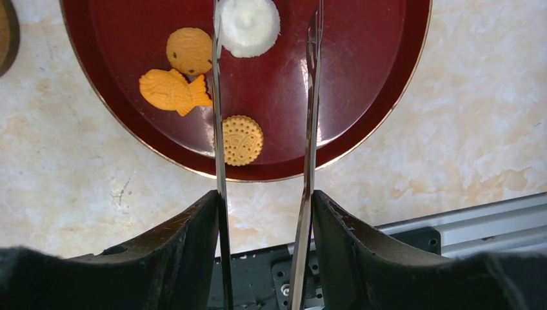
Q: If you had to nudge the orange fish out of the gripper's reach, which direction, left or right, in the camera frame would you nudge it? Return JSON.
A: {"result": "left"}
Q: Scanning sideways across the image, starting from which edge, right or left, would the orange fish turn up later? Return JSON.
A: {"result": "right"}
